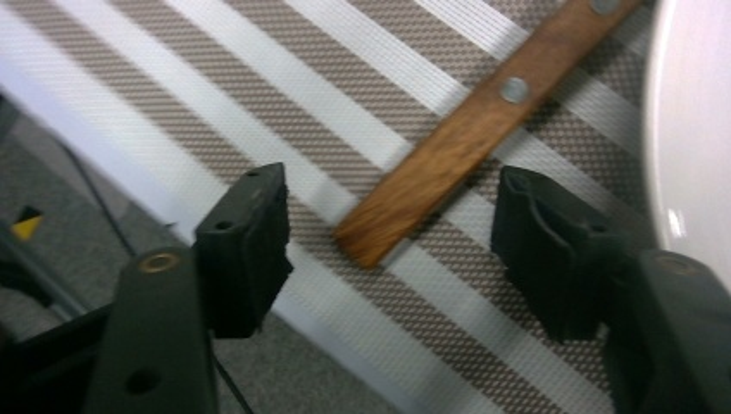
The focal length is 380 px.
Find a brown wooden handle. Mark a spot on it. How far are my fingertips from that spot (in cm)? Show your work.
Where the fingertips would meet: pixel (382, 190), depth ~ 10.8 cm
Brown wooden handle: pixel (447, 156), depth ~ 9.8 cm
Forward = object depth - fingertip depth = 9.8 - 10.8 = -1.0 cm
Right of the fingertips ~ 1.7 cm
Down from the fingertips ~ -0.9 cm
Straight-line distance = sqrt(forward**2 + right**2 + down**2) = sqrt((-1.0)**2 + 1.7**2 + (-0.9)**2) = 2.2 cm
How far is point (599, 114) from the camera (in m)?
0.10
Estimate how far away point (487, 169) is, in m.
0.11
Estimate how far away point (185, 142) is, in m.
0.12
